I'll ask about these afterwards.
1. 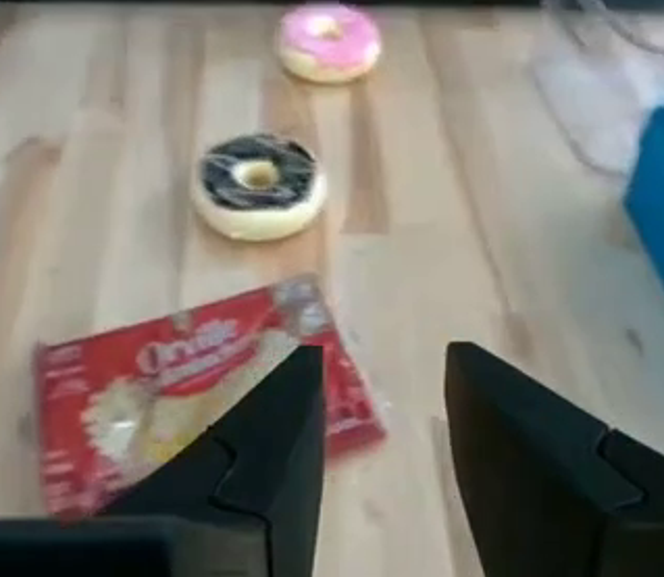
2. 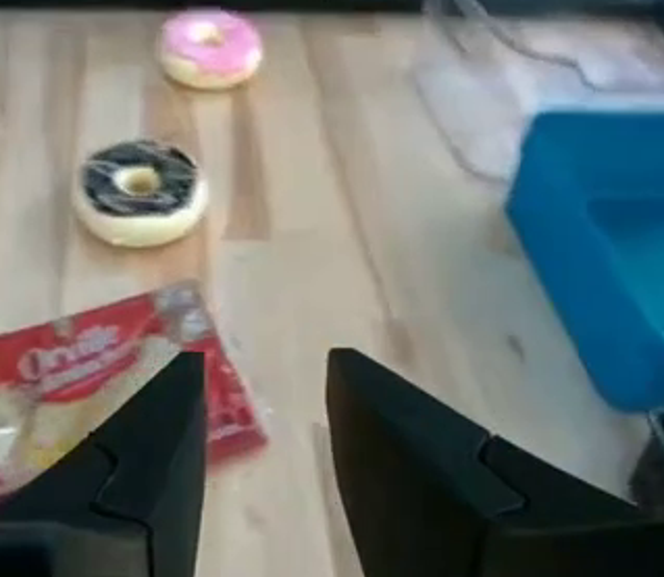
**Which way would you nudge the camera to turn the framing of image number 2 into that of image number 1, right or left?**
Left

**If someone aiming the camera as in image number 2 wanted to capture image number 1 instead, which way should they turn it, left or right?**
Left

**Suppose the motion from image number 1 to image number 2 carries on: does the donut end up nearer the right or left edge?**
Left

